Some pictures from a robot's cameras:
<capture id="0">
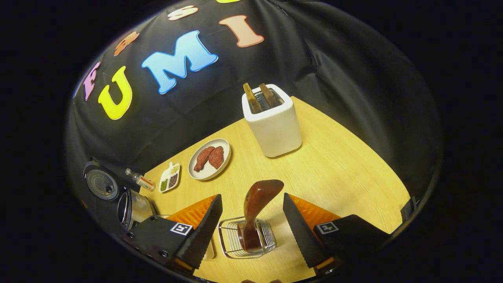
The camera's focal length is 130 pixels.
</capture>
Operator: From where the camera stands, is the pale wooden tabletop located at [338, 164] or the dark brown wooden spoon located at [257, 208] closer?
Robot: That would be the dark brown wooden spoon.
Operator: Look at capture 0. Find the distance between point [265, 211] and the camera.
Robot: Roughly 9.8 inches.
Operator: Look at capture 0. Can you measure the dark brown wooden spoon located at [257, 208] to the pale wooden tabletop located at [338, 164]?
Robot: Around 9.8 inches, point to point.
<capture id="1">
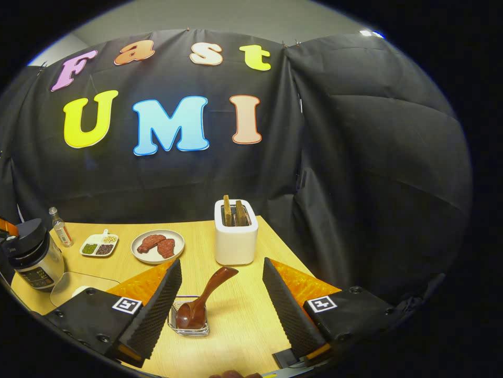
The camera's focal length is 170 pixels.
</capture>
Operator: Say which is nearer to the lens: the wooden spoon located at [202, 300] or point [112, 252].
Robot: Closer: the wooden spoon located at [202, 300]
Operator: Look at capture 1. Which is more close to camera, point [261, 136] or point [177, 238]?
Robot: Looks like point [177, 238].
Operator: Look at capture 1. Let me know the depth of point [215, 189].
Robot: I'd say 33.1 inches.
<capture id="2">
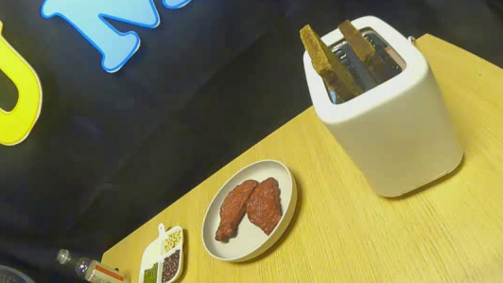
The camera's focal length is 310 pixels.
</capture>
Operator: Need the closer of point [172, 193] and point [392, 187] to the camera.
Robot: Pretty sure it's point [392, 187].
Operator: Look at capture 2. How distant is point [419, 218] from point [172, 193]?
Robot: 25.7 inches or so.
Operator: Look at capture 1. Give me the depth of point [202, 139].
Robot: It's about 29.5 inches away.
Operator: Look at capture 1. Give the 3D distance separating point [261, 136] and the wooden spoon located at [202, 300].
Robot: It comes to 34.7 inches.
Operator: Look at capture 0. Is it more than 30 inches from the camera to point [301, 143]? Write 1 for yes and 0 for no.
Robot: 0
